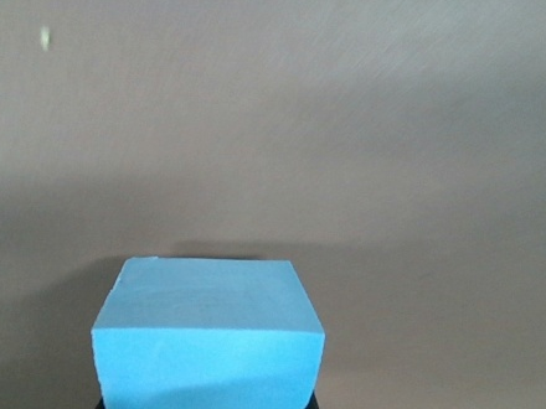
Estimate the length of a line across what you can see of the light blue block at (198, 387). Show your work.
Actual size ≈ 5.6 cm
Endpoints: (102, 387), (313, 387)
Size in the image = 313 - 102 = 211 px
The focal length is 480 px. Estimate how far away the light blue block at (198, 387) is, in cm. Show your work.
Distance = focal length × actual size / size in the image = 480 × 5.6 / 211 = 12.7 cm
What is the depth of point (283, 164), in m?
0.199
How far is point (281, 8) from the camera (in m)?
0.185
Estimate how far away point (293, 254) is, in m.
0.209
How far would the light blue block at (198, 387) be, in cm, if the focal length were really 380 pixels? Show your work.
Distance = focal length × actual size / size in the image = 380 × 5.6 / 211 = 10.1 cm
